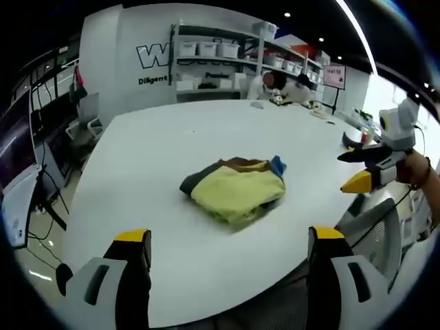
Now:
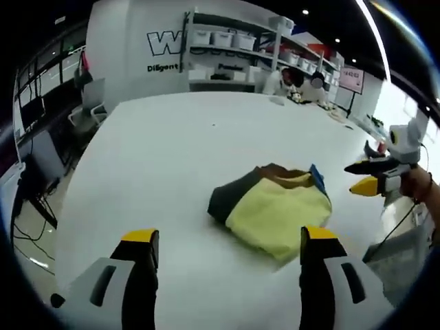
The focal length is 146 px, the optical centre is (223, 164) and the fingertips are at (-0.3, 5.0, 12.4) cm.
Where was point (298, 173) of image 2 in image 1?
[256, 162]
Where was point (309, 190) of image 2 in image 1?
[263, 174]
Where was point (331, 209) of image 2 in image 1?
[284, 188]
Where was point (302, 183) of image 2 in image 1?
[257, 168]
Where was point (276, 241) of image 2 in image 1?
[225, 206]
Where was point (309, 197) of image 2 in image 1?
[263, 179]
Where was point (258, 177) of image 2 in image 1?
[219, 165]
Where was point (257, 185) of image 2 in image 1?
[216, 171]
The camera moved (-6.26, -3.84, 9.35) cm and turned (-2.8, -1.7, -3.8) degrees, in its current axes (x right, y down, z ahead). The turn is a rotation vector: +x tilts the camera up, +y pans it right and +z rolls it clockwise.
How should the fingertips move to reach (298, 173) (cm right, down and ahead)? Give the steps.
Match in image 1: (256, 162)
Lens distortion: too large to triangulate
Depth by eye ≈ 29.2 cm
Right of the camera ≈ 16.5 cm
Down from the camera ≈ 2.0 cm
From the fingertips = (right, down, depth) − fingertips = (16.5, 2.0, 29.2) − (-0.3, 5.0, 12.4) = (16.8, -3.0, 16.8) cm
Between the fingers? no
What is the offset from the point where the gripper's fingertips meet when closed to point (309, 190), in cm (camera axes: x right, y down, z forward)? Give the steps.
Match in image 1: (263, 174)
Lens distortion: too large to triangulate
Depth by eye ≈ 25.0 cm
Right of the camera ≈ 16.9 cm
Down from the camera ≈ 5.2 cm
From the fingertips = (right, down, depth) − fingertips = (16.9, 5.2, 25.0) − (-0.3, 5.0, 12.4) = (17.2, 0.2, 12.6) cm
Between the fingers? no
